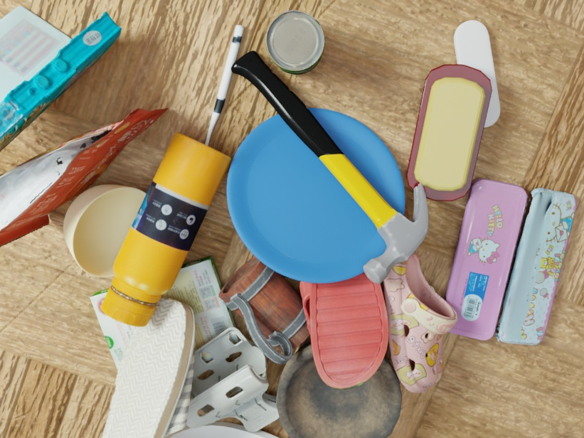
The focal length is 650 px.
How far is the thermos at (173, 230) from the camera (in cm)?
80.1
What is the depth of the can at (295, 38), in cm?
77.0
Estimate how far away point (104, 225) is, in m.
0.78
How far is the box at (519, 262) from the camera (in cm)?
86.2
